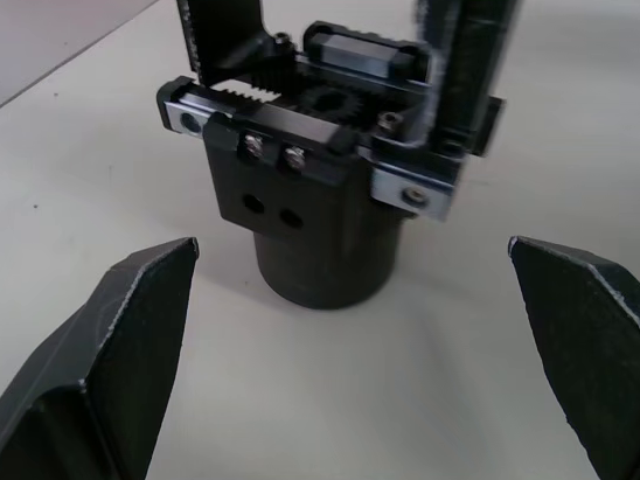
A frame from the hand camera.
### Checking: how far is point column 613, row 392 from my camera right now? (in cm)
7.0 centimeters

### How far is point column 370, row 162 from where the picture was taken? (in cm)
9.6 centimeters

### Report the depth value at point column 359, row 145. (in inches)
3.8 inches

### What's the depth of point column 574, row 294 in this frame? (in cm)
7.7 centimeters

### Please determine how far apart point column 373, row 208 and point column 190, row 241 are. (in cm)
4.2 centimeters

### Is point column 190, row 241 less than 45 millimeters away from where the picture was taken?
no

